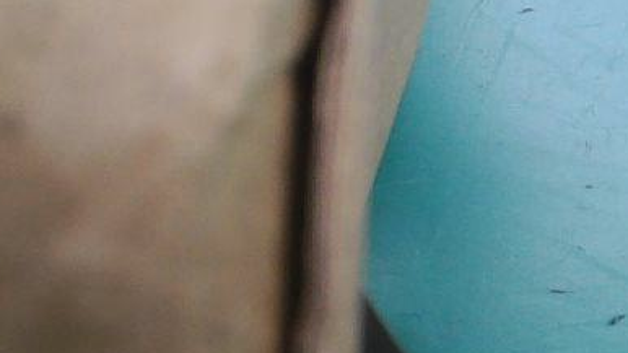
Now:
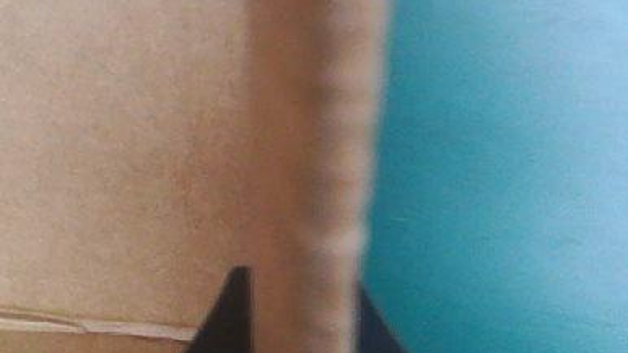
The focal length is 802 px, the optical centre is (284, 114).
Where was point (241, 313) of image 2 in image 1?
on the gripper
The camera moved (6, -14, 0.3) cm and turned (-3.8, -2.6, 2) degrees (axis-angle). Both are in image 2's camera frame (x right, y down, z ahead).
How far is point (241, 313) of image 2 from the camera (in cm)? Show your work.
Match in image 1: it moves with the camera, so can't triangulate
Estimated depth ≈ 10.2 cm
